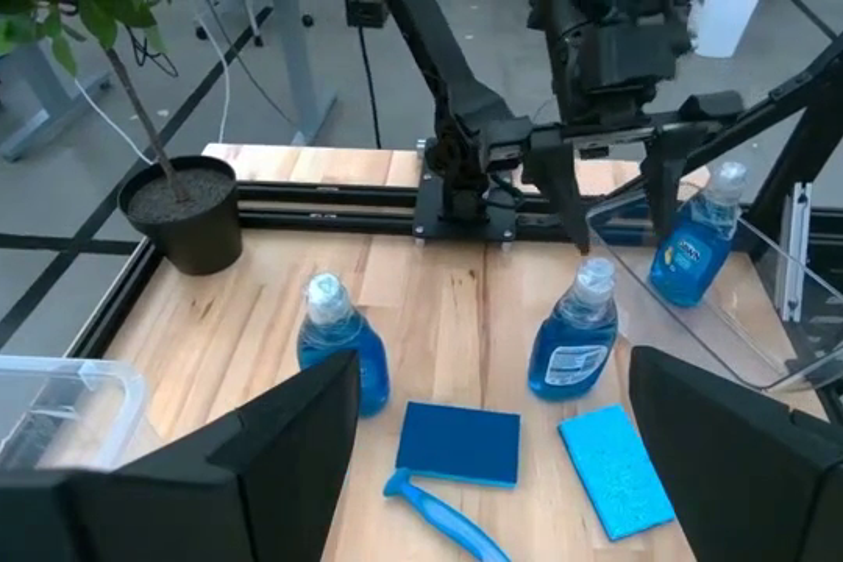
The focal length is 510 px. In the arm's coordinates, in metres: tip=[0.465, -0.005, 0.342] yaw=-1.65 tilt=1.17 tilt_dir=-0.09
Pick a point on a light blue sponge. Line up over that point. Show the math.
Light blue sponge: pixel (608, 451)
Spot straight below the gripper: below the image
Error right in the image ≈ 0.128 m
Error up in the image ≈ 0.156 m
Image right, in the arm's axes = (cos(yaw), sin(yaw)) = (cos(-1.65), sin(-1.65)) = (-0.079, -0.997)
Image up, in the arm's axes = (-sin(yaw), cos(yaw)) = (0.997, -0.079)
Move = error right · image right + error up · image up = 0.128 · (-0.079, -0.997) + 0.156 · (0.997, -0.079) = (0.145, -0.140) m
Target = tip + move = (0.465, -0.005) + (0.145, -0.140) = (0.610, -0.145) m
Distance to move = √(0.145² + (-0.140)²) = 0.202 m
Lined up to begin with (within 0.02 m)? 0.202 ≥ 0.02, so no
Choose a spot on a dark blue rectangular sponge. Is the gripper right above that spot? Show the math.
Dark blue rectangular sponge: pixel (458, 445)
Spot straight below the gripper: below the image
Error right in the image ≈ -0.003 m
Error up in the image ≈ 0.161 m
Image right, in the arm's axes = (cos(yaw), sin(yaw)) = (cos(-1.65), sin(-1.65)) = (-0.079, -0.997)
Image up, in the arm's axes = (-sin(yaw), cos(yaw)) = (0.997, -0.079)
Move = error right · image right + error up · image up = -0.003 · (-0.079, -0.997) + 0.161 · (0.997, -0.079) = (0.161, -0.010) m
Target = tip + move = (0.465, -0.005) + (0.161, -0.010) = (0.626, -0.015) m
Distance to move = √(0.161² + (-0.010)²) = 0.161 m
Lined up (within 0.02 m)? 0.161 ≥ 0.02, so no
